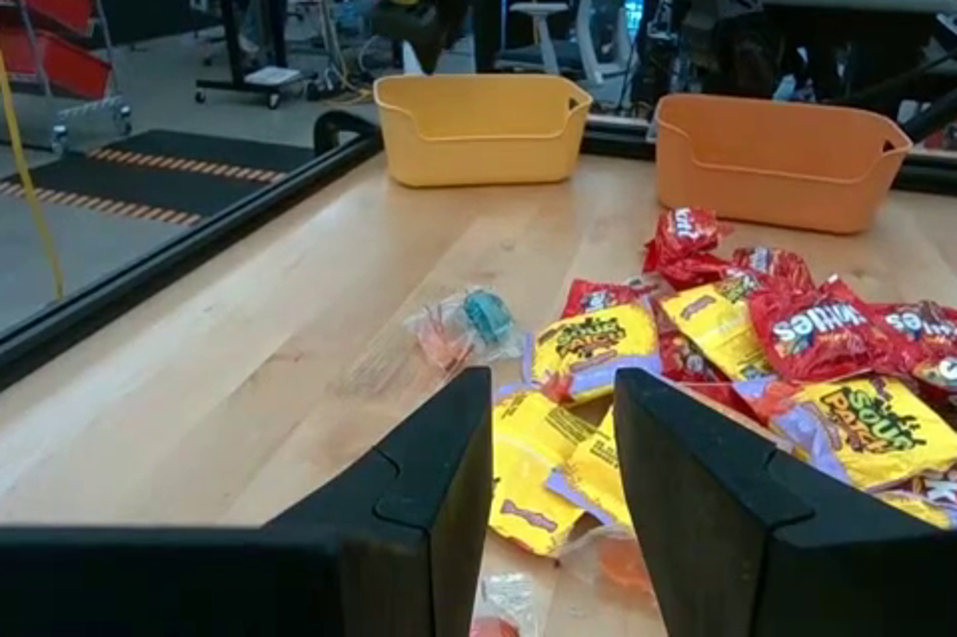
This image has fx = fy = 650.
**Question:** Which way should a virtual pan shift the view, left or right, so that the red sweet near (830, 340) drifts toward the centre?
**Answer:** right

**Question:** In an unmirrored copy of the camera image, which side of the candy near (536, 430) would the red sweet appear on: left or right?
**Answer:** right

